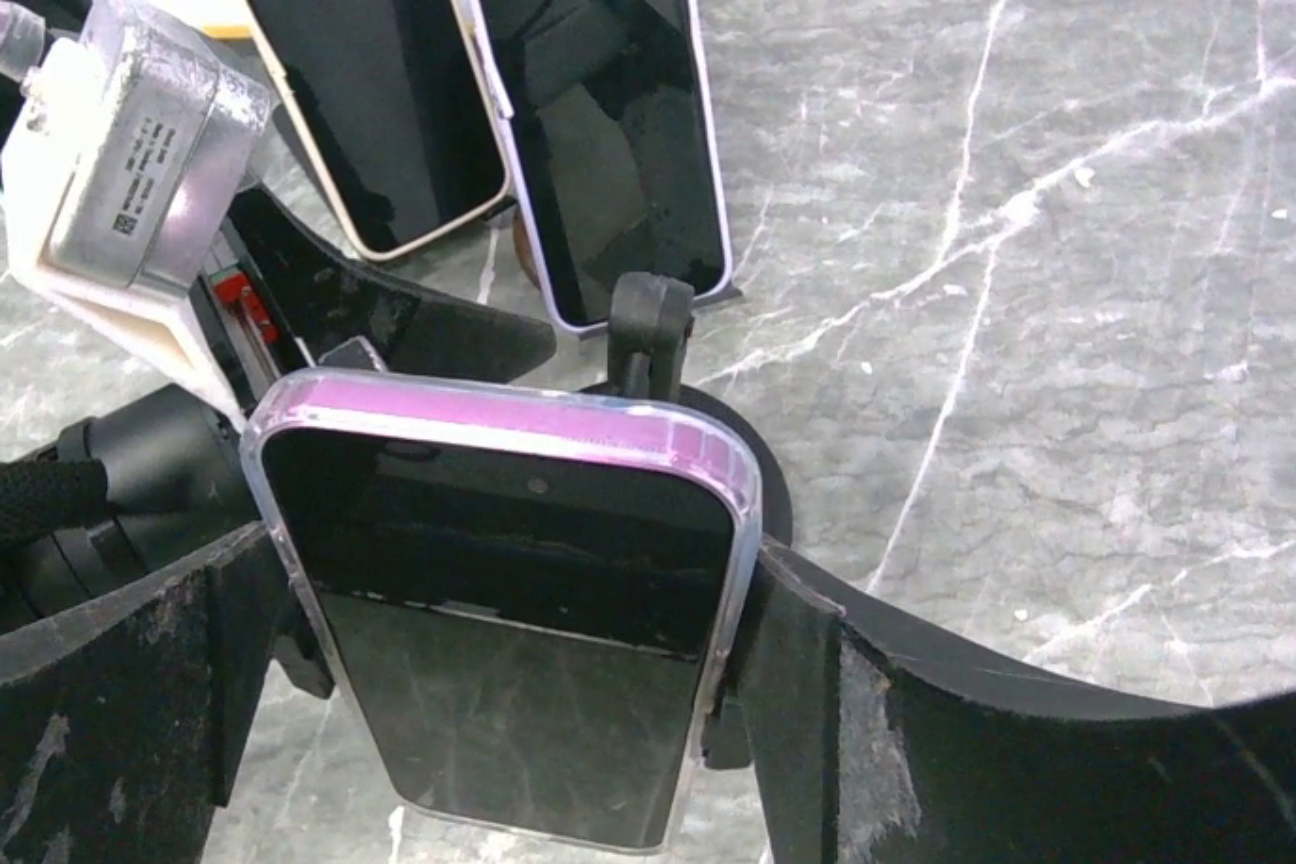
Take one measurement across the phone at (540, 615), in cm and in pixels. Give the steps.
Actual size ≈ 7.2 cm
Opposite edges: (296, 593), (734, 633)
Size in the image = √((734 − 296)² + (633 − 593)²) = 440 px
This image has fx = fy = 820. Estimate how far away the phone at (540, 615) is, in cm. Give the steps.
Distance from the camera = focal length × actual size / size in the image = 820 × 7.2 / 440 = 13.4 cm
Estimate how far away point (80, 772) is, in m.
0.085
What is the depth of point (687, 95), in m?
0.293
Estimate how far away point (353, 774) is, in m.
0.289
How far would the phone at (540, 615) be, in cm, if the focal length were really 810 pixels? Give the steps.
Distance from the camera = focal length × actual size / size in the image = 810 × 7.2 / 440 = 13.3 cm
